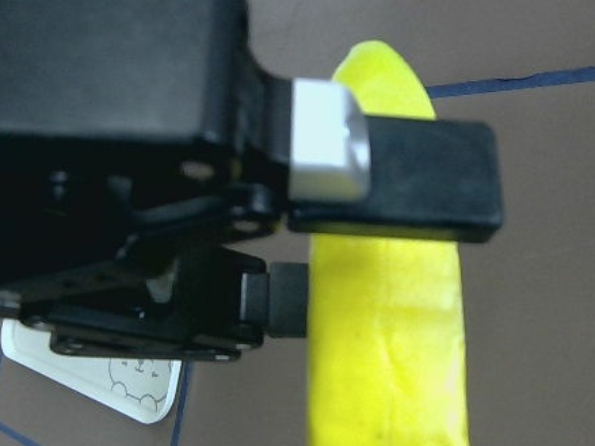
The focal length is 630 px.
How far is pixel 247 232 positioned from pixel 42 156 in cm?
3.5

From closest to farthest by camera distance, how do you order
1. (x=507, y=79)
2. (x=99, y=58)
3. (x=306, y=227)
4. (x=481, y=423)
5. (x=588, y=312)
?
(x=99, y=58)
(x=306, y=227)
(x=588, y=312)
(x=481, y=423)
(x=507, y=79)

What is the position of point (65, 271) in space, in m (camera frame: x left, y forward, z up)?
(0.043, 0.119, -0.009)

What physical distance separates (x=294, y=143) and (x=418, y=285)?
4.7cm

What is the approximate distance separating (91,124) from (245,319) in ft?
0.392

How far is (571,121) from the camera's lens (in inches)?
15.84

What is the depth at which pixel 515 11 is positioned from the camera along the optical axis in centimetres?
44.5

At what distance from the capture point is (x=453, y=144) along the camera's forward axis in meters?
0.107

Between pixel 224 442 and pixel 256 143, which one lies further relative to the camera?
pixel 224 442

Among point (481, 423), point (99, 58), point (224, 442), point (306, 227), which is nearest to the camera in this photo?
point (99, 58)

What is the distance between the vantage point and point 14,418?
0.813m

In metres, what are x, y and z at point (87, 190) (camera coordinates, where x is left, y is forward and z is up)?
(0.035, 0.105, 0.005)

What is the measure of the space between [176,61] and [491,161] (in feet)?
0.182

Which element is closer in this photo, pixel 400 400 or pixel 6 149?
pixel 6 149

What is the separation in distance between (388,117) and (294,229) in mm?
25

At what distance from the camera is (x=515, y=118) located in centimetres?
42.9

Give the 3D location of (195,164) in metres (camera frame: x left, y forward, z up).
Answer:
(0.014, 0.086, 0.008)

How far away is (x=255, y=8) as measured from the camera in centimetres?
64.4

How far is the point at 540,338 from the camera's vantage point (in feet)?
1.276

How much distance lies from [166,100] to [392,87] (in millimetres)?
79

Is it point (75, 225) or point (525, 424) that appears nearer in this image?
point (75, 225)

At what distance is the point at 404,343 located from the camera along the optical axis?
0.124 meters

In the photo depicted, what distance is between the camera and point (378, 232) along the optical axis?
0.105 m
